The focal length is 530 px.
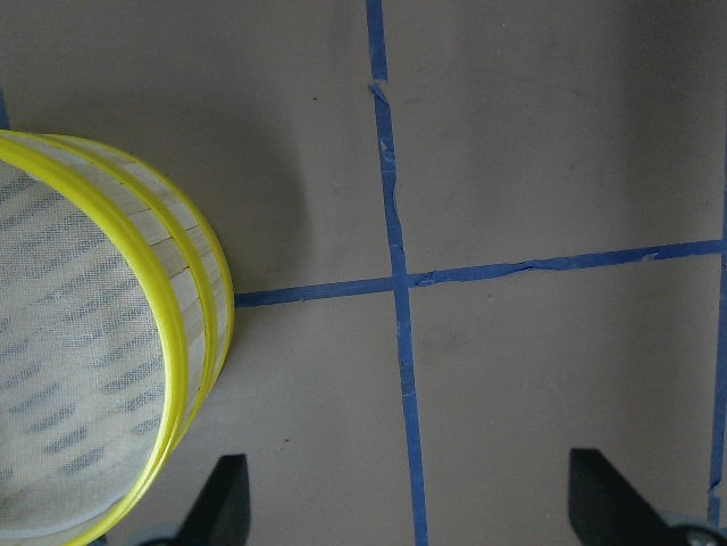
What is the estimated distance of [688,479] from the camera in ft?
1.35

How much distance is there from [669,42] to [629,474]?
0.31 meters

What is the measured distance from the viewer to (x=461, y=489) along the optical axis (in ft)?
1.32

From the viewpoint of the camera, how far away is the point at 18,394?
27.6 centimetres

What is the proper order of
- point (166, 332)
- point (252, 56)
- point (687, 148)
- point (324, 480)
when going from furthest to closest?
point (324, 480), point (687, 148), point (252, 56), point (166, 332)

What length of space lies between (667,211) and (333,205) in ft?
0.75

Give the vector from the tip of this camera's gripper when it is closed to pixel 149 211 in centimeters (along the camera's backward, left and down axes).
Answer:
(-10.8, 12.2, -8.9)

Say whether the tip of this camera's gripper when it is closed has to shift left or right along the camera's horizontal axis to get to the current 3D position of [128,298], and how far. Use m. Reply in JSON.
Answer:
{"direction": "left", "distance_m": 0.132}

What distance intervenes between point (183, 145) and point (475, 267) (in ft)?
0.69

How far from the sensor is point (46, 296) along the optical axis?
265 mm

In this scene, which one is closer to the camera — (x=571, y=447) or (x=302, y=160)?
(x=302, y=160)

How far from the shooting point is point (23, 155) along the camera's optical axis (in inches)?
8.65

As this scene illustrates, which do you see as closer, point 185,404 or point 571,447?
point 185,404

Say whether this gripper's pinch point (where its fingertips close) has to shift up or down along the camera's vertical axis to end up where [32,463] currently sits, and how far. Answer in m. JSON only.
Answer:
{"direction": "down", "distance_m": 0.045}

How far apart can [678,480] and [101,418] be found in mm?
415

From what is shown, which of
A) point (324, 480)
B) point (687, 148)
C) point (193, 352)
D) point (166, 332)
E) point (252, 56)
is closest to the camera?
point (166, 332)

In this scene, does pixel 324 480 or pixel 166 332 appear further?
pixel 324 480

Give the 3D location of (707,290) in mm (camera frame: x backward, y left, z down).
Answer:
(-377, -244, 13)

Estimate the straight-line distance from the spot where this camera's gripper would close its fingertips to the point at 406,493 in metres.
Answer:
0.27

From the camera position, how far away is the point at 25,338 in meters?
0.27

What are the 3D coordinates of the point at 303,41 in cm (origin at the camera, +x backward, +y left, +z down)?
(-32.9, 3.9, -14.4)

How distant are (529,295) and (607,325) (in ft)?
0.21

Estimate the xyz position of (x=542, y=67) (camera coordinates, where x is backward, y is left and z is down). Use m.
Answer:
(-0.339, -0.113, -0.132)

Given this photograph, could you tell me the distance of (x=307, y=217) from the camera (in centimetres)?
35.3

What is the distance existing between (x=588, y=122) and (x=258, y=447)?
322 mm

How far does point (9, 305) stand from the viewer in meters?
0.27

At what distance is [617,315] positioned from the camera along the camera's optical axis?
1.241ft
